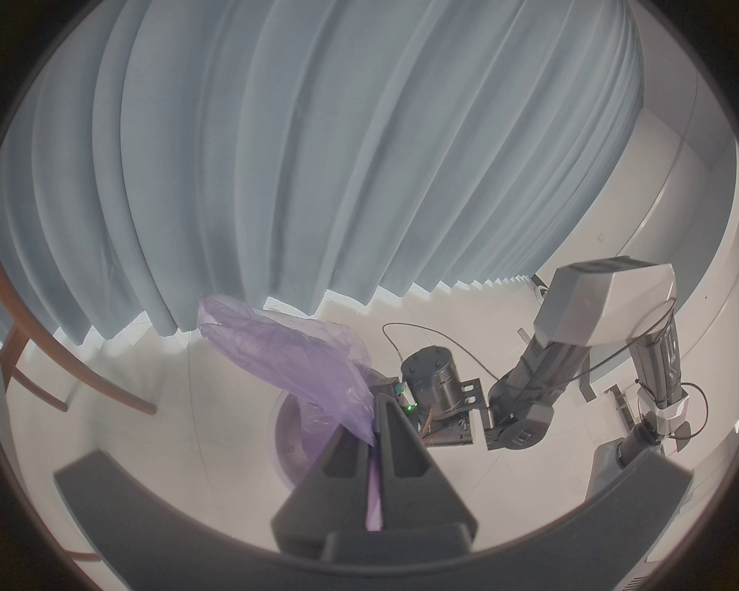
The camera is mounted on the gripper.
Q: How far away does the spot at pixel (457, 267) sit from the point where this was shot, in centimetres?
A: 97.8 cm
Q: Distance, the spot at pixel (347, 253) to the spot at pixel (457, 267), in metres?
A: 0.643 m
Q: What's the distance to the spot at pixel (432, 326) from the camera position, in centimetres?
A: 83.5 cm
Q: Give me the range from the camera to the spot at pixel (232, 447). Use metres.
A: 0.324 m
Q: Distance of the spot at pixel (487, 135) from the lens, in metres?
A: 0.403 m
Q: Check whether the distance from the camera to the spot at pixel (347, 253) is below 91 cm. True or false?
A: True
